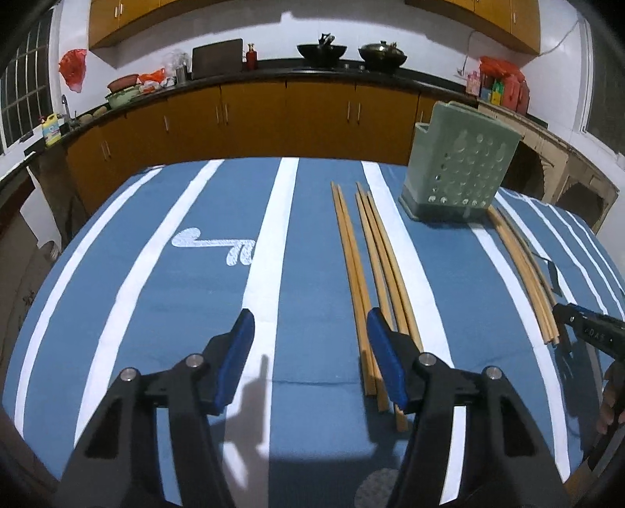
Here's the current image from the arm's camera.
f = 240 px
- Say the depth of the point at <343, 342>. Measure in centimetres. A rough figure will do. Answer in a sentence.
- Along the camera's viewing axis, the point at <343, 342> is 16 cm out.
- Estimate how far from the lens the point at <172, 308> is. Measure in centimetres. A rough figure will do. Answer in a sentence.
- The point at <172, 308> is at a depth of 18 cm.
- Using depth, how far is the point at <293, 131> from the point at <367, 362>? Measure in centimetres. A rough figure will do. Answer in a sentence.
- The point at <293, 131> and the point at <367, 362> sit about 141 cm from each other.
- Would you say the point at <293, 131> or the point at <429, 357> is farther from the camera? Answer in a sentence.
- Of the point at <293, 131> and the point at <429, 357>, the one farther from the camera is the point at <293, 131>.
- Quick one: depth of the point at <367, 362>? Measure in centimetres. A rough figure will do. Answer in a sentence.
- The point at <367, 362> is at a depth of 15 cm.
- What's the range from the camera to the point at <459, 195>? Measure in centimetres. A rough figure will do. Answer in a sentence.
- The camera sees the point at <459, 195> at a depth of 25 cm.
- If you measured straight from the point at <178, 219> to the point at <343, 342> with a ruler, what would you get? Measure in centimetres. A rough figure will do. Answer in a sentence.
- As the crow flies, the point at <178, 219> to the point at <343, 342> is 24 cm.
